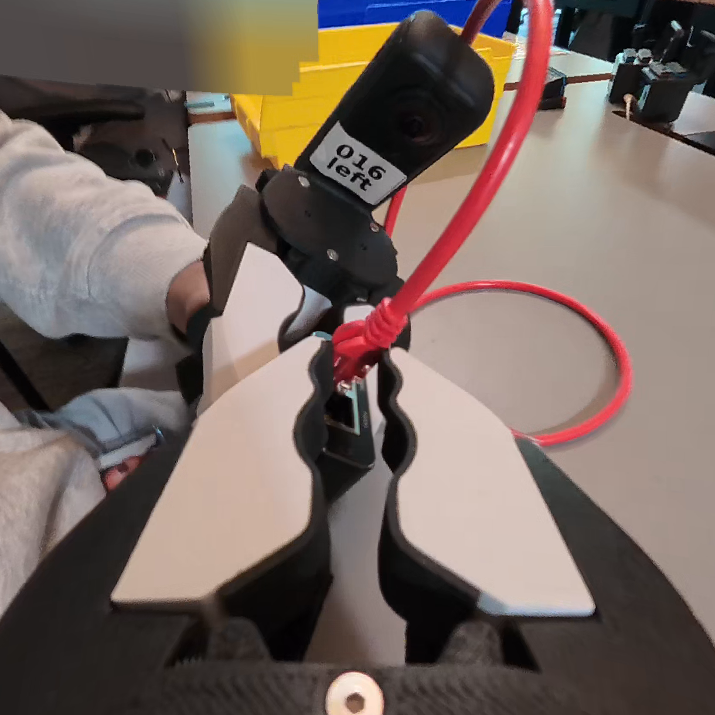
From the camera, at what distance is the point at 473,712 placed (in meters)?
0.048

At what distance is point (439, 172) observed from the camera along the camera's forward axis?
0.537m

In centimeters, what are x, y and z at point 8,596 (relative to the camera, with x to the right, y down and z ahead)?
(-15.0, 10.3, 19.8)

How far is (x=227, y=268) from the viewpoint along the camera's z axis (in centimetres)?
17.6

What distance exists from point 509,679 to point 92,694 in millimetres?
48

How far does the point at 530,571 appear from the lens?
6.8cm

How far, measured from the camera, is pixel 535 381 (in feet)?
0.940

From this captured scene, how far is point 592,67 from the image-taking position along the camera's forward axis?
86.5 centimetres

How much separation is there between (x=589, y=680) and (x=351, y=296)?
0.580 feet

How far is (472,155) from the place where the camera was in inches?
22.46

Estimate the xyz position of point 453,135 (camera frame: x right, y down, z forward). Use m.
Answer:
(0.038, -0.088, 0.191)

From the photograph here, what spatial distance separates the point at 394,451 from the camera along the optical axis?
0.354ft

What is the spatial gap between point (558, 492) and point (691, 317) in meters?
0.320

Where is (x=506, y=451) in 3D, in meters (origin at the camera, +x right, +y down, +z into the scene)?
(0.029, 0.018, 0.091)

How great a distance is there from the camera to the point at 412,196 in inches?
19.32

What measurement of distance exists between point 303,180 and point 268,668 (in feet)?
0.687
